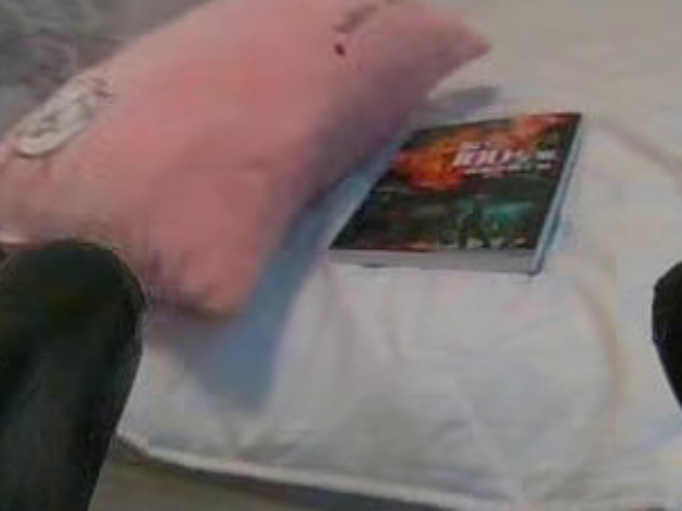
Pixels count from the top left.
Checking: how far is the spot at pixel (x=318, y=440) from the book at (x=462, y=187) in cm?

about 21.7 cm

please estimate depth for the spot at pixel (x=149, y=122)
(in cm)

about 60.3 cm

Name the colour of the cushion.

The cushion is pink.

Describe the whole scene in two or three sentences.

A pink cushion lies on a pale, slightly wrinkled surface that looks like a bed or mattress, with a thick book that has a dark, fiery cover beside it. The cushion casts a bluish shadow on the surface. Dark gripper fingers show at the left and right edges of the blurry photo.

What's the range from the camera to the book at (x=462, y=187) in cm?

about 66.1 cm

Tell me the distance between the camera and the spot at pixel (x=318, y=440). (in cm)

about 54.9 cm

